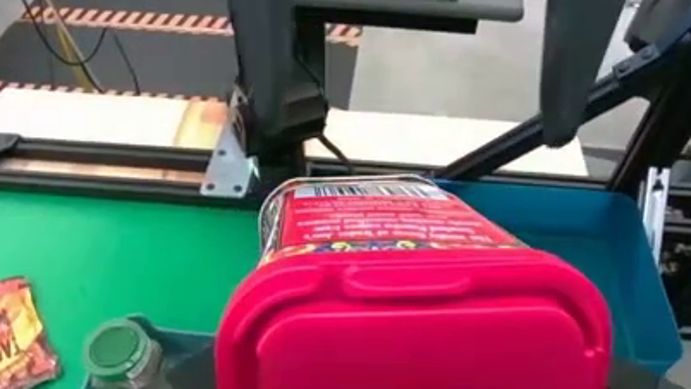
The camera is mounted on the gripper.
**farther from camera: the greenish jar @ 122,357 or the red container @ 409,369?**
greenish jar

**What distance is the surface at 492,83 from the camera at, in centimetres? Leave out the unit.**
223.5

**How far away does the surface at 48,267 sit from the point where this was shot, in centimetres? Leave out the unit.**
55.9

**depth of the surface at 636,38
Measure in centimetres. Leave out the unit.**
145.2

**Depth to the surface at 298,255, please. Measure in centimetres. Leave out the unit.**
6.6

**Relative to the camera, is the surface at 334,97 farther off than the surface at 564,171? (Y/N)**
Y

